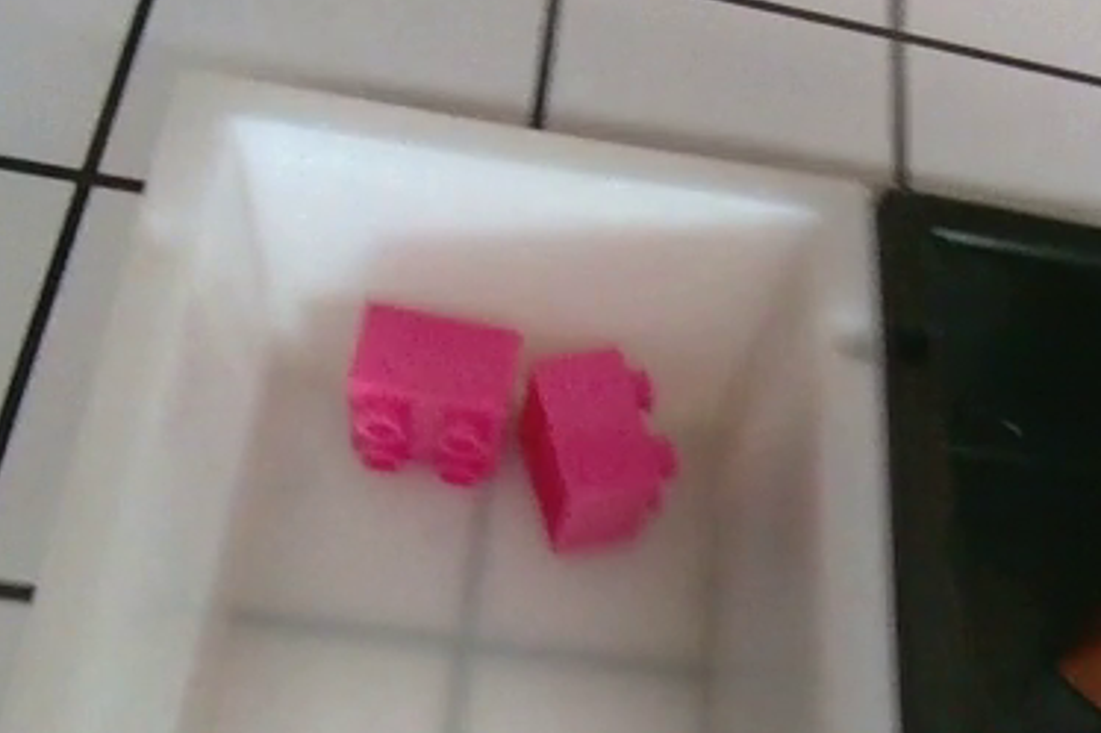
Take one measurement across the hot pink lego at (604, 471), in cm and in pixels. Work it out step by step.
Real size: about 4.2 cm
Endpoints: (568, 357), (626, 539)
Size in pixels = sqrt((626 - 568)^2 + (539 - 357)^2) = 191 px
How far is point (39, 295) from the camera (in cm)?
25.3
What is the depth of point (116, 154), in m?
0.27
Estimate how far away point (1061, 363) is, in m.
0.25
